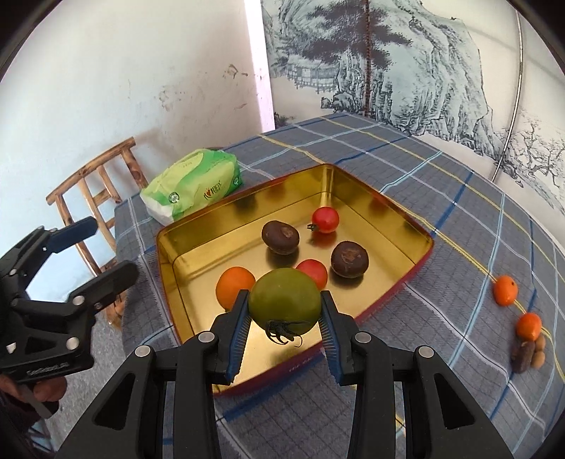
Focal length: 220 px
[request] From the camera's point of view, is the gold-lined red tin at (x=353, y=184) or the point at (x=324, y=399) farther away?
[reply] the gold-lined red tin at (x=353, y=184)
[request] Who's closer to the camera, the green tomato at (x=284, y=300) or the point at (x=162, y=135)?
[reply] the green tomato at (x=284, y=300)
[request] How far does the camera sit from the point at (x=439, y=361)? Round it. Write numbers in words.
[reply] six centimetres
